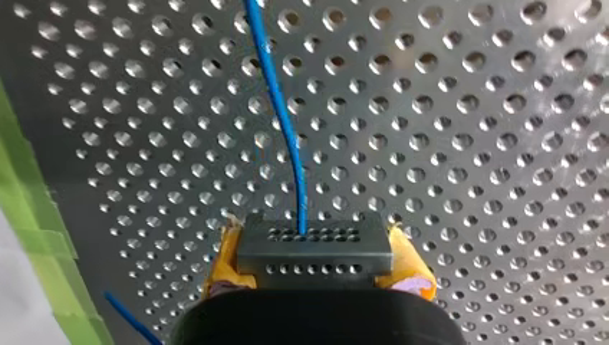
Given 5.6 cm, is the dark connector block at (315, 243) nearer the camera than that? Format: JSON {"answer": false}
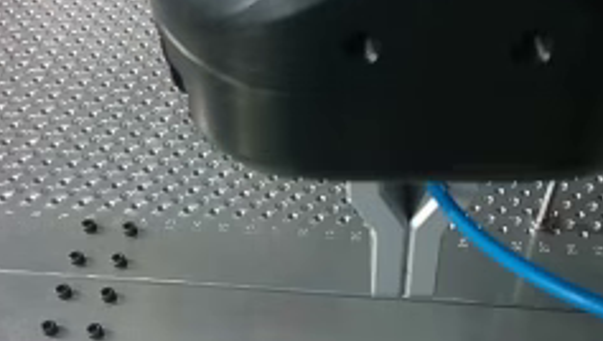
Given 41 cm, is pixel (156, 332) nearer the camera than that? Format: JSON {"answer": false}
